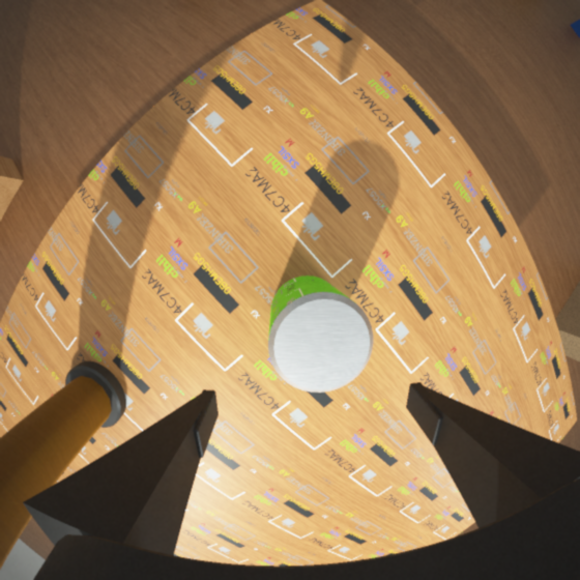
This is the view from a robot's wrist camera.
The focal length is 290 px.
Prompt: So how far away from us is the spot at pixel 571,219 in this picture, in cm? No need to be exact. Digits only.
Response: 108

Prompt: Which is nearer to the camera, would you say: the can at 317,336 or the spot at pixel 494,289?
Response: can at 317,336

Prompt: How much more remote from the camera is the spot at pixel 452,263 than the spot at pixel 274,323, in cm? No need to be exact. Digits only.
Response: 11

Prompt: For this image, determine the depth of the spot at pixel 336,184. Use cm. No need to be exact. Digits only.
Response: 28

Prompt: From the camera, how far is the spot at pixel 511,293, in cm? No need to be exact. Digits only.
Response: 31

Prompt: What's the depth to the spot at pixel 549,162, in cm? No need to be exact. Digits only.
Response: 103

